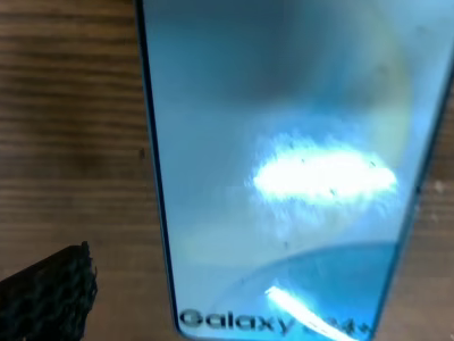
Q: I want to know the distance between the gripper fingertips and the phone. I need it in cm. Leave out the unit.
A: 6.2
